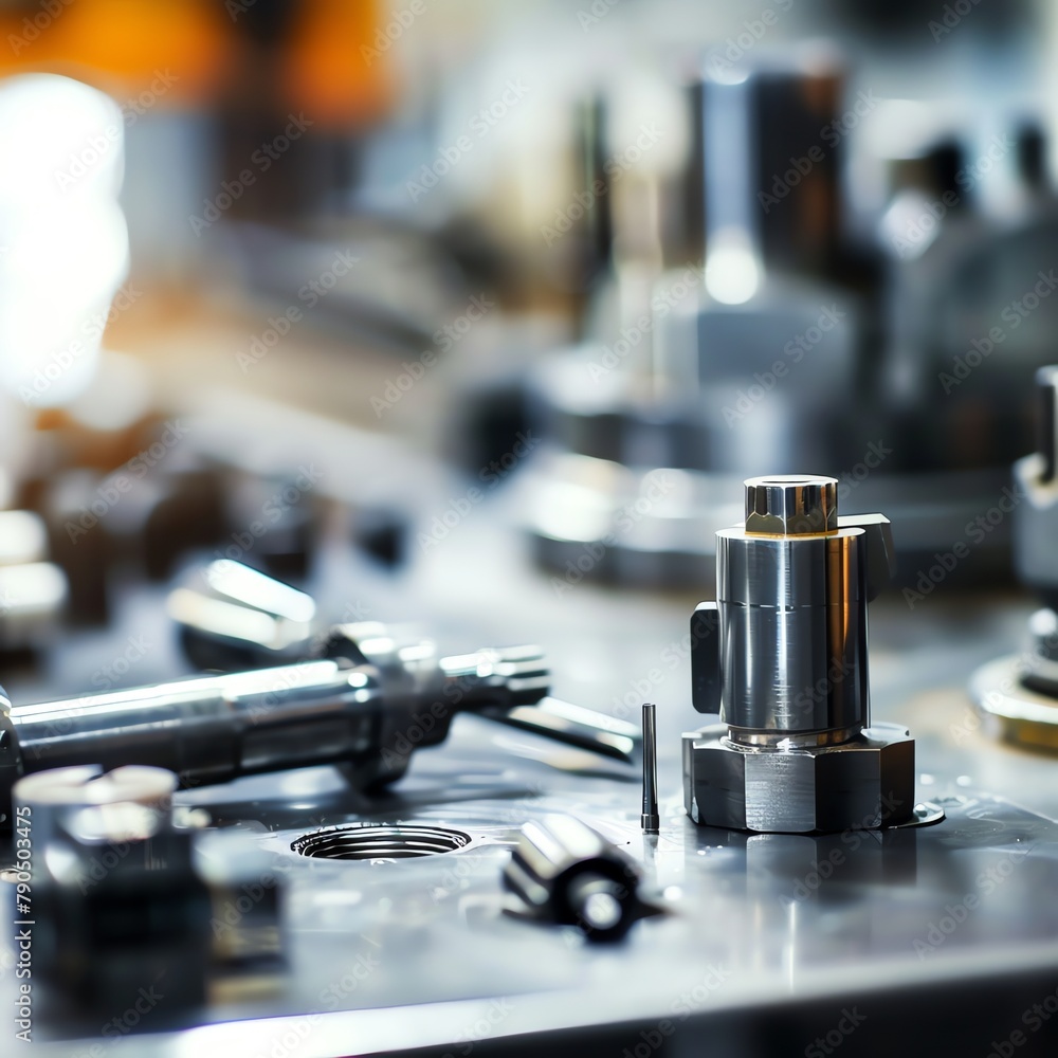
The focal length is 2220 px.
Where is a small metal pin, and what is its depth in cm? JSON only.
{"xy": [650, 771], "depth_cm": 47.0}
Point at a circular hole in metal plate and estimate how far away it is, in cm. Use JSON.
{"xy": [379, 842], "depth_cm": 47.2}
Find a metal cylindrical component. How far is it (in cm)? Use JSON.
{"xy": [795, 673], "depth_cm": 45.3}
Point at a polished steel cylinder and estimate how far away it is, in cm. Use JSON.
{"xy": [792, 618], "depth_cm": 45.3}
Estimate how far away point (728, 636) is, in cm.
46.0
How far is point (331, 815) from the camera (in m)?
0.487
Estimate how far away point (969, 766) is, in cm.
52.3
